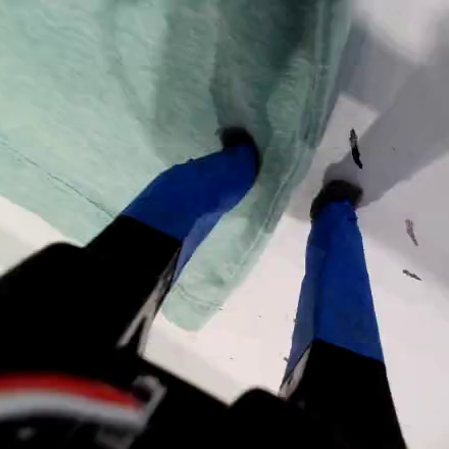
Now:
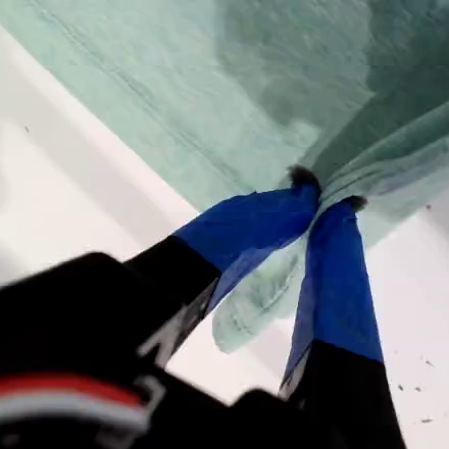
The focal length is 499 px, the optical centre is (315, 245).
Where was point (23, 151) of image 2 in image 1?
out of view
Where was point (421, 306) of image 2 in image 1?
[282, 268]
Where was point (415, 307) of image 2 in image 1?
[277, 271]
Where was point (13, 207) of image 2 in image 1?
out of view
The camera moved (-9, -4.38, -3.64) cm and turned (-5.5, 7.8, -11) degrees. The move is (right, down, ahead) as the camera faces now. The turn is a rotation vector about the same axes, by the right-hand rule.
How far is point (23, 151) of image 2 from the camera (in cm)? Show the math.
Match in image 1: out of view, so can't triangulate
Depth by eye: about 29.7 cm
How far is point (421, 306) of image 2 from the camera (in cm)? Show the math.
Match in image 1: (282, 268)
Lens distortion: small
Corrected for the turn = (282, 268) rotated by (5.5, -7.8, 11) degrees = (214, 207)
Shift in x = 214 - 421 = -207 px
Pixels from centre = 214 - 315 = -101 px
Depth = (focal length * move right - pixels from centre * move ahead) / shift = (499 * (-9) - (-101) * (-3.64)) / (-207) = (-4491 - 367.64) / (-207) = -4858.64 / (-207) = 23.5 cm
